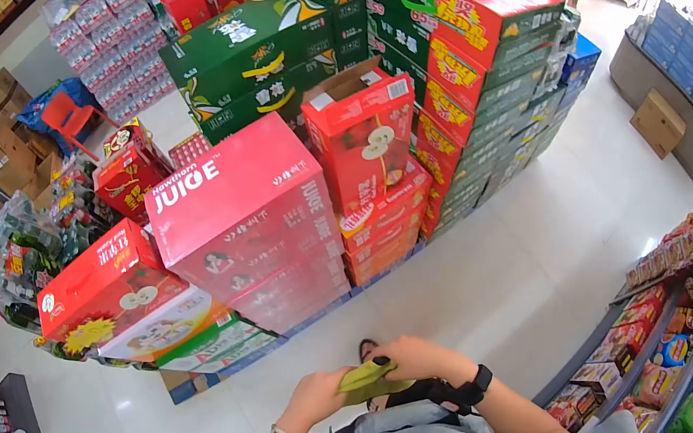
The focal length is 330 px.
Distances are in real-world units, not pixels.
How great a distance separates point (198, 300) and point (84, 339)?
0.334m

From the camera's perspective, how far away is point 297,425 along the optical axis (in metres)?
0.393

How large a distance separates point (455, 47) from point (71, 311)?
98.3 cm

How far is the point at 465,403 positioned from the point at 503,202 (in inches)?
52.84

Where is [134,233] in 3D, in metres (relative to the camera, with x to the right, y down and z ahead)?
(-0.426, 0.031, 0.564)

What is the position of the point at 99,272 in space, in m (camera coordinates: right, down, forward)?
(-0.501, 0.111, 0.526)

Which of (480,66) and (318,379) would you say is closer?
(318,379)

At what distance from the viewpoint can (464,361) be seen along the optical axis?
39.1 centimetres

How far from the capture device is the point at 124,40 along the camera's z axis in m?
1.994

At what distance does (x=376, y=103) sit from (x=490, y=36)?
0.261 m

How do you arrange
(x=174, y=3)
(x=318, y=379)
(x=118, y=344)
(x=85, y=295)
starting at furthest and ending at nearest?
(x=174, y=3) > (x=118, y=344) > (x=85, y=295) > (x=318, y=379)

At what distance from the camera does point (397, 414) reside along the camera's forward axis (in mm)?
462

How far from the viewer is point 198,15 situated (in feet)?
2.946

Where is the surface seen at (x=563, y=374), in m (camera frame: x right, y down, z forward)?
(1.028, 0.718, 1.156)

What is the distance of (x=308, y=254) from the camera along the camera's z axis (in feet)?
2.815

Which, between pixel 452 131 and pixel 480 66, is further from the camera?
pixel 452 131

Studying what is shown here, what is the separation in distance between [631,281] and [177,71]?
199.2cm

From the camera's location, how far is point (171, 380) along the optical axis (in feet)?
4.561

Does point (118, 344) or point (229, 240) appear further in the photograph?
point (118, 344)

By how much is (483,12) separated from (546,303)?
1438 millimetres

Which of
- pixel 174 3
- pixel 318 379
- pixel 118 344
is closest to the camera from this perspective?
pixel 318 379

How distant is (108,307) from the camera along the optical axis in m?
0.564

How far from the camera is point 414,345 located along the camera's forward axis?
16.97 inches
